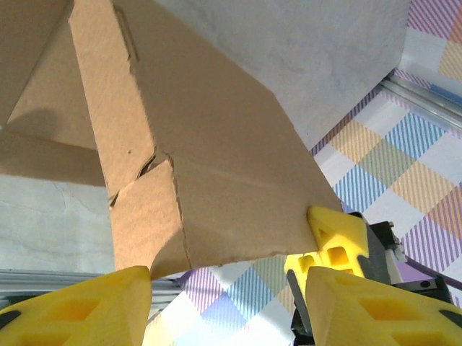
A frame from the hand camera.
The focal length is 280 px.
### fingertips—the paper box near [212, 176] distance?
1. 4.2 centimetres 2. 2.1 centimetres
1

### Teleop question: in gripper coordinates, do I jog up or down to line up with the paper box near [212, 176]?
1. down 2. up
2

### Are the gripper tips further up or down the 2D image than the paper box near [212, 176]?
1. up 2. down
2

